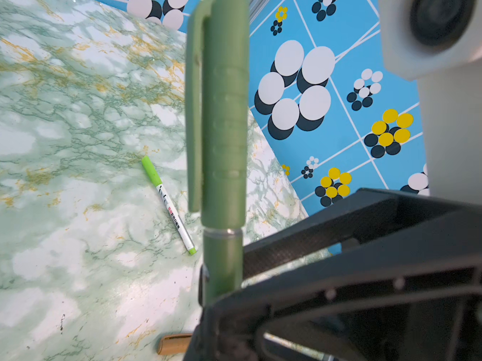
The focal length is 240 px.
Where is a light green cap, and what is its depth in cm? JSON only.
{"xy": [148, 165], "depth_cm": 32.7}
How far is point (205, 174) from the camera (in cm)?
6.2
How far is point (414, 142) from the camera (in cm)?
51.0
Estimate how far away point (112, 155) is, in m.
0.310
